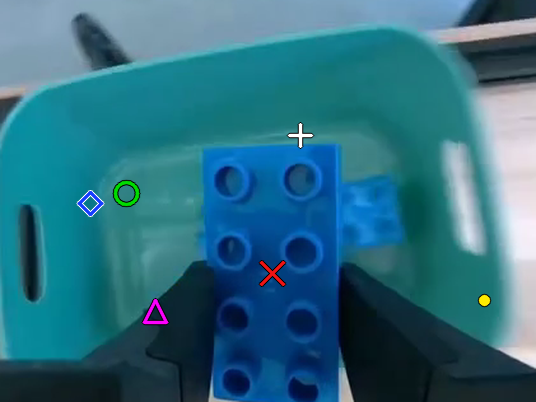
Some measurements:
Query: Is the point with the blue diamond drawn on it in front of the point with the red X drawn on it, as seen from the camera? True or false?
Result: false
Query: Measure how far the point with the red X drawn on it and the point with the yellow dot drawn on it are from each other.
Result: Estimated: 11.7 cm.
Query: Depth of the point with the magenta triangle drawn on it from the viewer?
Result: The point with the magenta triangle drawn on it sits about 7.5 cm away.
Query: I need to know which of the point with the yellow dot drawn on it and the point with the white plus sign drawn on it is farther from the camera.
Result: The point with the white plus sign drawn on it, by depth.
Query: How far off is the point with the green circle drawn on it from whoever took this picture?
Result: Depth: 24.3 cm.
